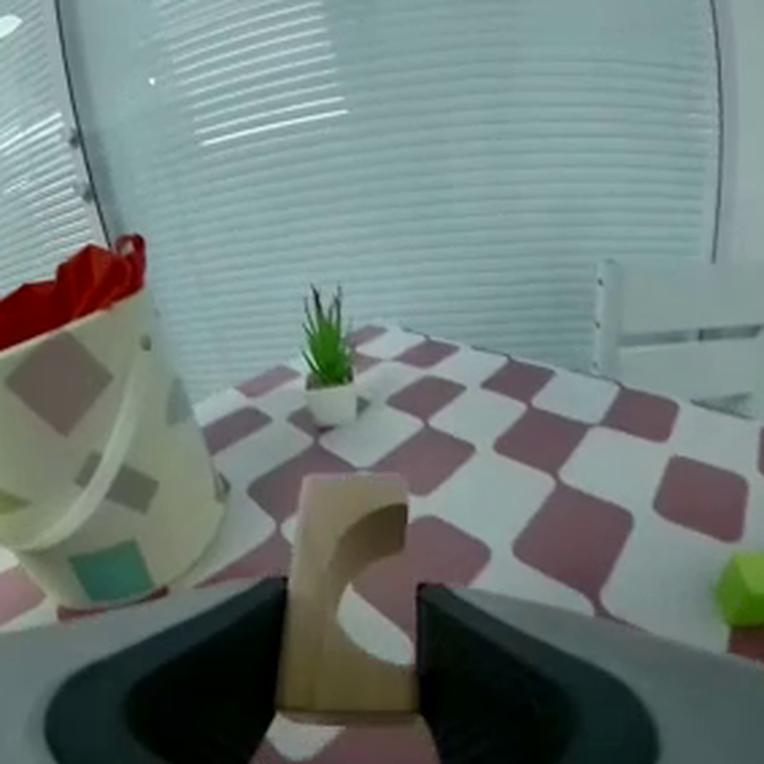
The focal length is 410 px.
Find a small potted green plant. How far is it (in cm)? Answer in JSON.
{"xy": [328, 338], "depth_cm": 39.7}
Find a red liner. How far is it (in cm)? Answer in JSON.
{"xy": [47, 306], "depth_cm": 28.8}
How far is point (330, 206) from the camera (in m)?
0.631
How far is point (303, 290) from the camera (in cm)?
70.8
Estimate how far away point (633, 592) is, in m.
0.204
